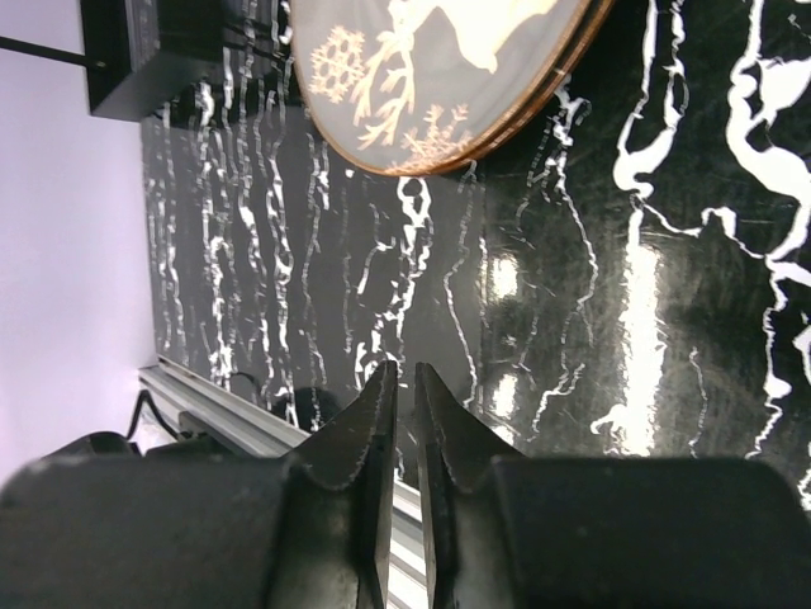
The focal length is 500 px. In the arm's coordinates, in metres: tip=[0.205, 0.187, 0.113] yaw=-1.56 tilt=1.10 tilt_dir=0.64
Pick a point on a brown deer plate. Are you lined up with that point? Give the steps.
Brown deer plate: pixel (418, 85)
Spot straight below the gripper: (581, 342)
Error right in the image ≈ -0.072 m
Error up in the image ≈ 0.123 m
Image right, in the arm's axes = (cos(yaw), sin(yaw)) = (cos(-1.56), sin(-1.56)) = (0.011, -1.000)
Image up, in the arm's axes = (-sin(yaw), cos(yaw)) = (1.000, 0.011)
Move = error right * image right + error up * image up = -0.072 * (0.011, -1.000) + 0.123 * (1.000, 0.011) = (0.122, 0.073) m
Target = tip + move = (0.205, 0.187) + (0.122, 0.073) = (0.327, 0.260) m
Length of the move = sqrt(0.122^2 + 0.073^2) = 0.142 m
Lined up (within 0.02 m)? 0.142 >= 0.02, so no
